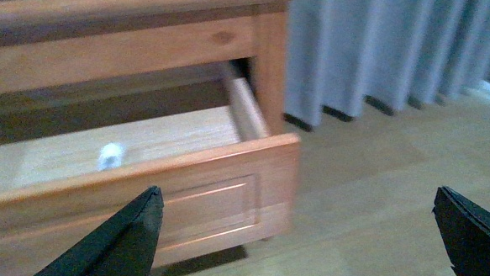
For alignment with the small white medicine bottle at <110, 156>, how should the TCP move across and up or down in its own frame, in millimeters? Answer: 209 millimeters left; 177 millimeters down
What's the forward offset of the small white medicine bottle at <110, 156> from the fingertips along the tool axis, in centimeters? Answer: 27 centimeters
